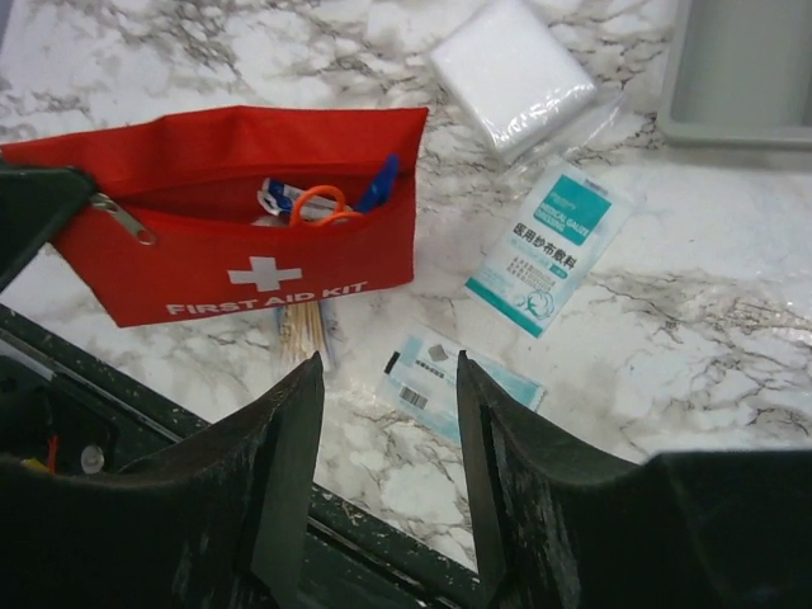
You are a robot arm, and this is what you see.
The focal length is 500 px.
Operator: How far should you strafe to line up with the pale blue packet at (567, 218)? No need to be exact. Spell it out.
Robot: right ten centimetres
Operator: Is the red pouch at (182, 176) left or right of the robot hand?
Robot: left
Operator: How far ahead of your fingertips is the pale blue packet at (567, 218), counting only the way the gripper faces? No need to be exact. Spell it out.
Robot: sixteen centimetres
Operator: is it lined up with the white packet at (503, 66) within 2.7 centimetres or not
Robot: no
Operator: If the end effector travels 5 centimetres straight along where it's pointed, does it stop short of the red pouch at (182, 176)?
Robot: yes
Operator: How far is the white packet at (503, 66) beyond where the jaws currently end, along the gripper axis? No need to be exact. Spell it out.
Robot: twenty-three centimetres
